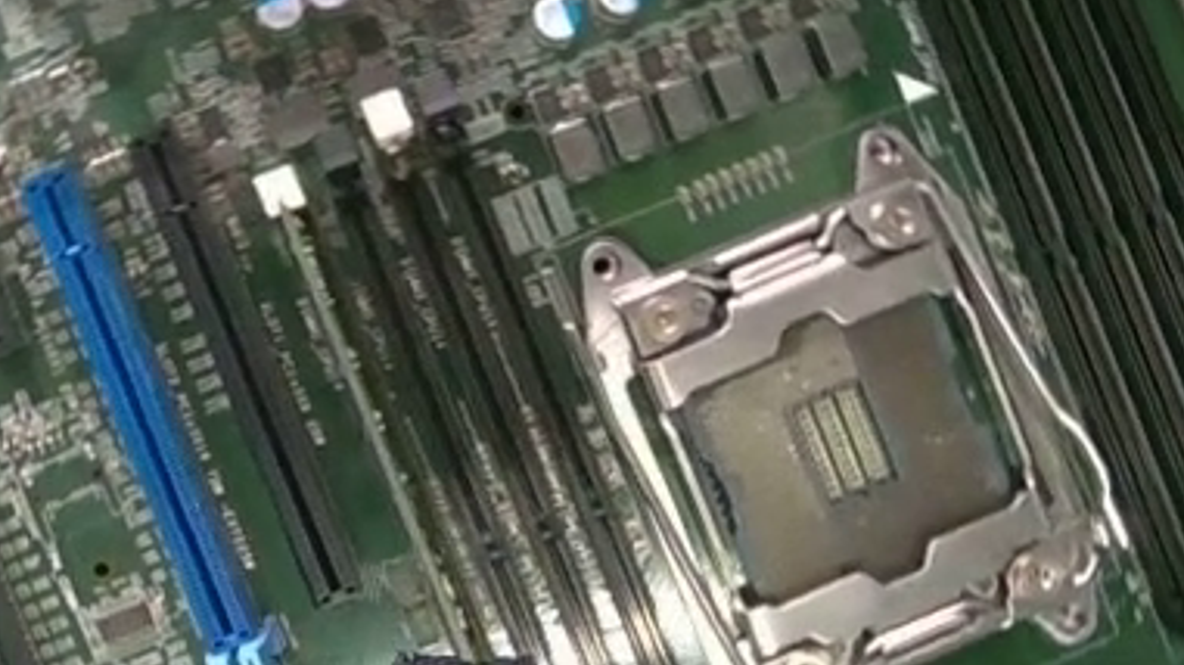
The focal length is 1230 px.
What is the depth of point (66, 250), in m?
0.215
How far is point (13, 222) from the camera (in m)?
0.225
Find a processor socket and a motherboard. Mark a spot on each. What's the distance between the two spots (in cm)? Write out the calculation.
Processor socket: at (843, 430), depth: about 22.6 cm
Motherboard: at (632, 215), depth: about 22.6 cm
Difference in the image plane: about 5.6 cm
Depth difference = 22.6 - 22.6 = 0.0 cm
Distance = sqrt(difference in the image plane^2 + depth difference^2) = sqrt(5.6^2 + 0.0^2) = 5.6 cm
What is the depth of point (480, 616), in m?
0.223
